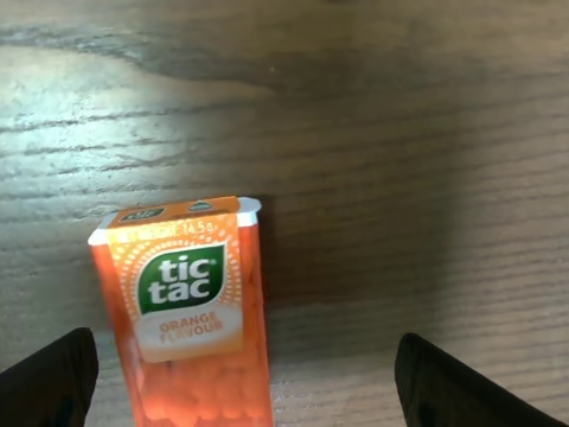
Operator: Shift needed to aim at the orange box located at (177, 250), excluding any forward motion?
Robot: 14 millimeters to the left; 30 millimeters up
